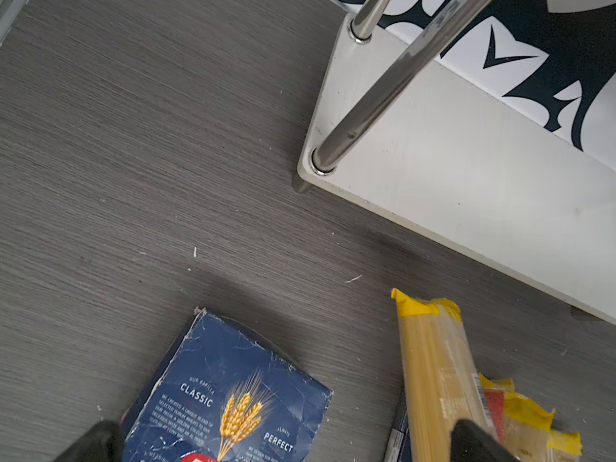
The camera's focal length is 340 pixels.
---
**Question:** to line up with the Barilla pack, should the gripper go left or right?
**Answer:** left

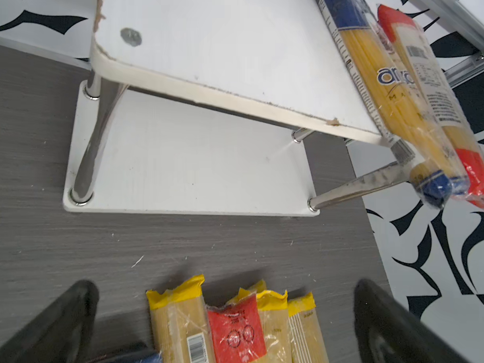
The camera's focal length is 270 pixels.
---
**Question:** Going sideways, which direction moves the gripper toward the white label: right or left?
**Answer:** left

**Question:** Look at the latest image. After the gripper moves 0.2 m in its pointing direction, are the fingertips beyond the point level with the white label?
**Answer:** yes

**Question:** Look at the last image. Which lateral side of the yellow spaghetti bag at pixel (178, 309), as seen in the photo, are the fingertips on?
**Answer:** right

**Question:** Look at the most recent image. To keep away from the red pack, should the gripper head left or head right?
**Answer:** left

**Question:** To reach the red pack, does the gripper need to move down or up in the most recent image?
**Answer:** down

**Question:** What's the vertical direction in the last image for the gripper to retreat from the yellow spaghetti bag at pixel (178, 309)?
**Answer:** up

